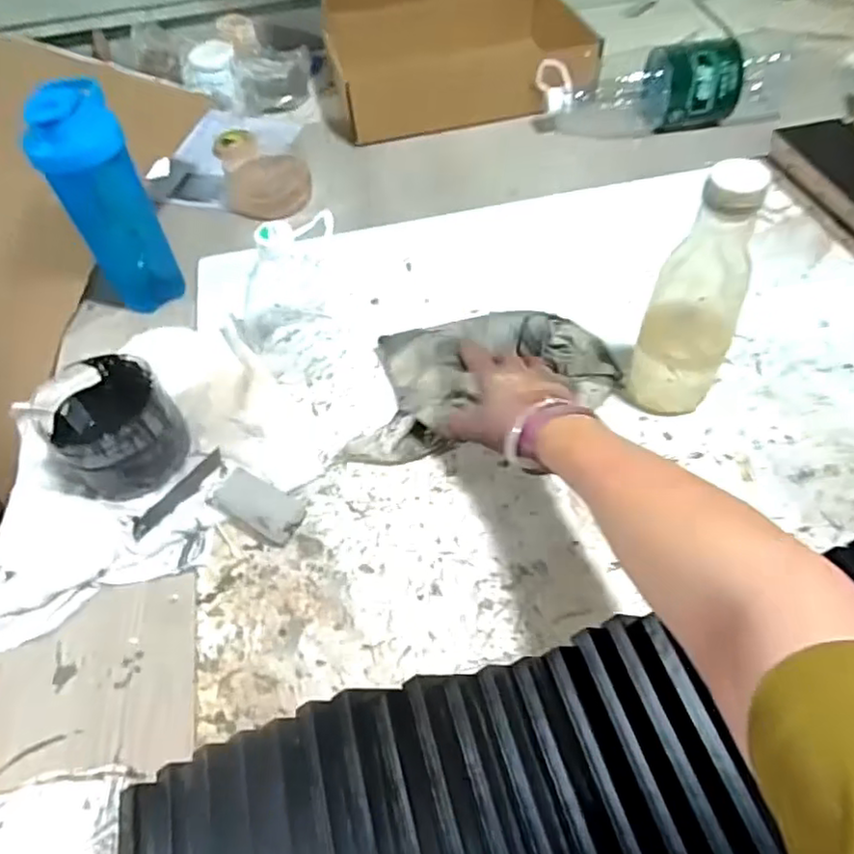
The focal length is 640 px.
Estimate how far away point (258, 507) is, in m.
0.531
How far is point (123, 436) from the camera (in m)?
0.524
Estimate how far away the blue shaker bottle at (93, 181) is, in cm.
66.1
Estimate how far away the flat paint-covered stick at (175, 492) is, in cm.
56.5
